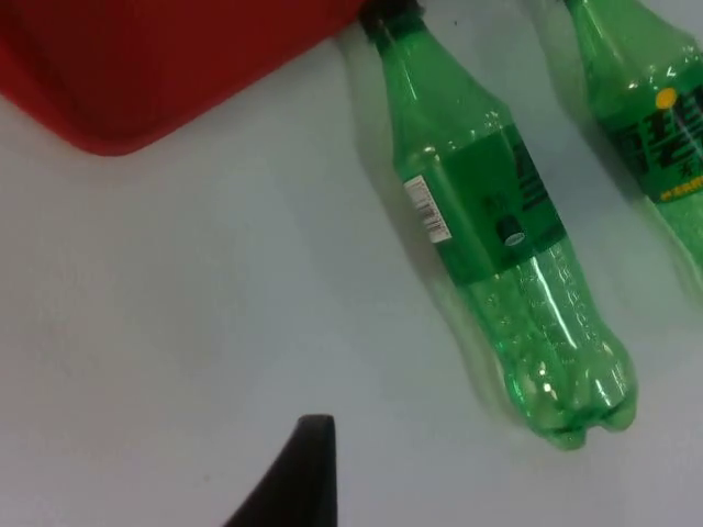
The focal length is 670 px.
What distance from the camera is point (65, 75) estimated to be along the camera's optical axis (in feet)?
0.991

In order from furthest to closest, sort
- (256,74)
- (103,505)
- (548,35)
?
1. (548,35)
2. (256,74)
3. (103,505)

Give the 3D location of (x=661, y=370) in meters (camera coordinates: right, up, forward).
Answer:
(0.181, -0.056, 0.403)

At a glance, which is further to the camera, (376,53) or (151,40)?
(376,53)

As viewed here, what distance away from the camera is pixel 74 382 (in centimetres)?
30.1

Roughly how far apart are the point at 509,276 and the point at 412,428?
0.315 feet

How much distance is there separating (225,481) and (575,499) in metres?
0.194

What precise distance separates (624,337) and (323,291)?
18.5 cm

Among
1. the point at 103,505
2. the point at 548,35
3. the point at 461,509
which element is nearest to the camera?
the point at 103,505

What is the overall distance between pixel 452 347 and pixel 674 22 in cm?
25.7

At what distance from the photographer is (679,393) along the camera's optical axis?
405mm

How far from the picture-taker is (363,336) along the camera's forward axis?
34.5 cm

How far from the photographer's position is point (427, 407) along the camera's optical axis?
1.158ft

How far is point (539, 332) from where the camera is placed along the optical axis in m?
0.329

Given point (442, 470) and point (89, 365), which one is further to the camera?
point (442, 470)

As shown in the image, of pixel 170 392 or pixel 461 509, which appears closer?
pixel 170 392

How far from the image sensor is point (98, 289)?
307 millimetres

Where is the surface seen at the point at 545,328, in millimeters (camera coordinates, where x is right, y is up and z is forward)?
(92, -26, 328)

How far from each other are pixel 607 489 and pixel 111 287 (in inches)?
11.38

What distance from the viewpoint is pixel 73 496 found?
0.974ft

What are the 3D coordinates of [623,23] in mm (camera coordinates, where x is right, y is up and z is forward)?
(140, 132, 355)

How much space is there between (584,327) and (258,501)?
0.277 meters

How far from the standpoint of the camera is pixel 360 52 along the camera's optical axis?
14.07 inches
